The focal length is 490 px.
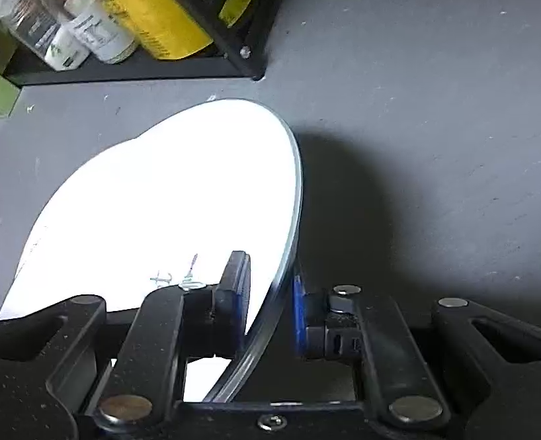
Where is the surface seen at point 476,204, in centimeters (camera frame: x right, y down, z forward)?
(9.8, -0.5, 22.2)

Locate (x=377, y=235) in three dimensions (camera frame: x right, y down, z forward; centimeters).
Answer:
(5.3, 0.8, 24.4)

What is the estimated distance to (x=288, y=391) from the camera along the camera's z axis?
236 mm

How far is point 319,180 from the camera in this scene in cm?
27.2

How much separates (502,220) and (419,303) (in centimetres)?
5.5

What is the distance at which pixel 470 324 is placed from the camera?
8.2 centimetres

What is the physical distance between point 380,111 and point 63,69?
318mm

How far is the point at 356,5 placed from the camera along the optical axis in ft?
0.994

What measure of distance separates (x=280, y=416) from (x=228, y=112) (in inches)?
6.07

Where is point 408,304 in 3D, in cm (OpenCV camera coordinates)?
(6.4, 4.1, 22.4)

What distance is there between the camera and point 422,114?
253 mm

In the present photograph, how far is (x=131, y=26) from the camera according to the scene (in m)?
0.303

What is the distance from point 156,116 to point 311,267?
0.183 meters

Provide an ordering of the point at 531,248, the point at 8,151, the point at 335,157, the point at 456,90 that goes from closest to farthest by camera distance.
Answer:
the point at 531,248, the point at 456,90, the point at 335,157, the point at 8,151

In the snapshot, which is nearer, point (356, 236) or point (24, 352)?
point (24, 352)

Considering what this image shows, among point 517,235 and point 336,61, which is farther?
point 336,61

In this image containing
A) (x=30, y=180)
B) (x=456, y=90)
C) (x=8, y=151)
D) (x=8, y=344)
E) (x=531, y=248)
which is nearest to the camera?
(x=8, y=344)

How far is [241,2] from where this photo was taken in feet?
1.014

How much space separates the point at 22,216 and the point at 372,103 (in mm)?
321

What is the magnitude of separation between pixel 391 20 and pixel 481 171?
119 millimetres

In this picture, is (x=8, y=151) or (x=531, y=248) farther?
(x=8, y=151)

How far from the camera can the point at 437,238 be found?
22.7 centimetres

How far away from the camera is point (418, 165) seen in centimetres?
24.5
